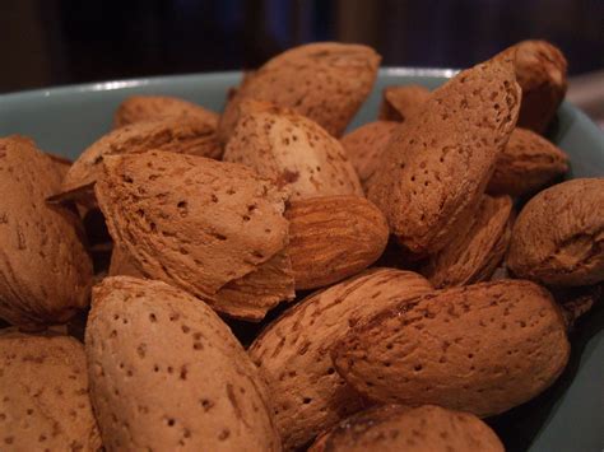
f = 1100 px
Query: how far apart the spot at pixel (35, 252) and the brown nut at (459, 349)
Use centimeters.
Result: 6.6 cm
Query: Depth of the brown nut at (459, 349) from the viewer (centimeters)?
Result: 15.4 cm
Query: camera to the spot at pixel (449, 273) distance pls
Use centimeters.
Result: 17.6 cm
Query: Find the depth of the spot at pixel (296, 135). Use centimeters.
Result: 18.4 cm
